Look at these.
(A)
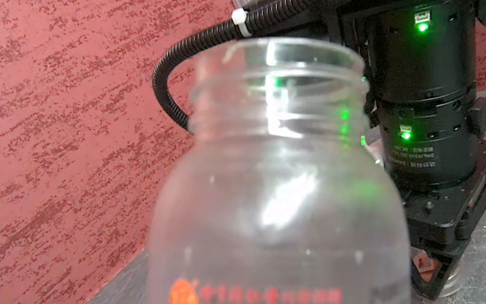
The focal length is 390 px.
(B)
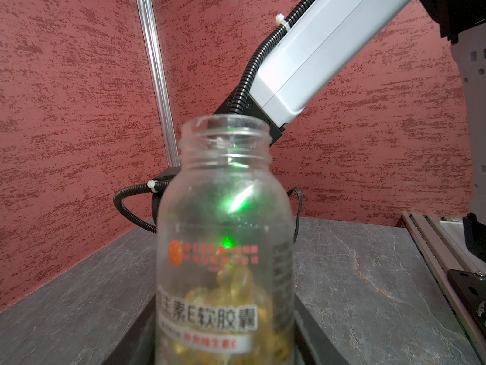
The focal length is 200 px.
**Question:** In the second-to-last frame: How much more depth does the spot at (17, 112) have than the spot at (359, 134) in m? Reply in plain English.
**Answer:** by 0.484 metres

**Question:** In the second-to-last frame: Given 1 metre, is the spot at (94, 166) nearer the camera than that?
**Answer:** yes

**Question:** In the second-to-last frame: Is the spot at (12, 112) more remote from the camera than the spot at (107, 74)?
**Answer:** no

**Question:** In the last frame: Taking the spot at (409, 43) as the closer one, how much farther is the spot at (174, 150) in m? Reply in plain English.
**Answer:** The spot at (174, 150) is farther by 0.307 metres.

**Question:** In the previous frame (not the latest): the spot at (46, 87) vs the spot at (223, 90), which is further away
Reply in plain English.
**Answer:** My answer is the spot at (46, 87).

